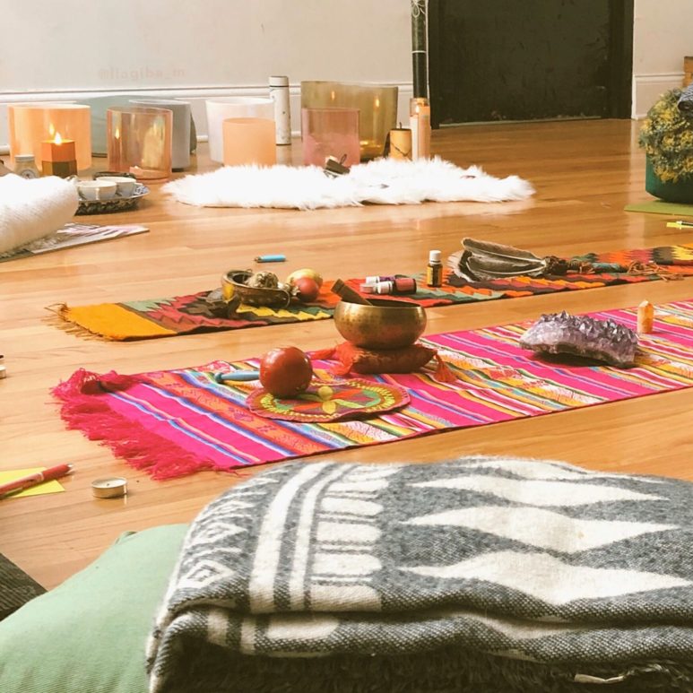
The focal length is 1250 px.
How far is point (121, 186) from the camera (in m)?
3.967
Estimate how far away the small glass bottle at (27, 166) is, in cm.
401.6
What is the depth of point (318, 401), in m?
1.964
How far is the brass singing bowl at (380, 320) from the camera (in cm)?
210.5
